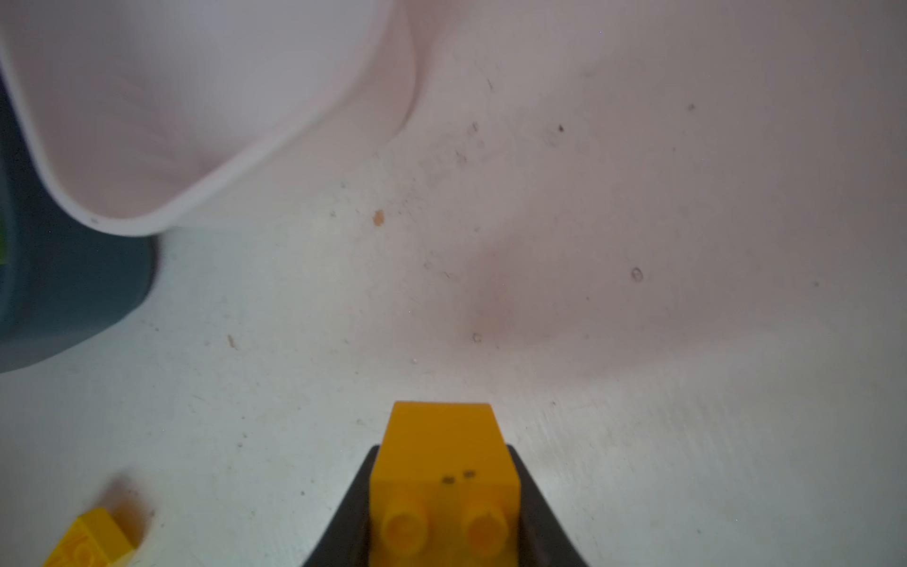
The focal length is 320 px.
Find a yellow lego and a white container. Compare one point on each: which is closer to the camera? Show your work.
Yellow lego: pixel (445, 479), depth ≈ 6.6 cm
White container: pixel (193, 111), depth ≈ 18.1 cm
Comparison: 6.6 < 18.1
Answer: yellow lego
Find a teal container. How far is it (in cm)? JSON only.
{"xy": [73, 272], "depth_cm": 14.5}
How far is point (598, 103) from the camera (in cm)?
14.8
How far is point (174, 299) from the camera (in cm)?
19.0
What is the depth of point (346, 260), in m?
0.170
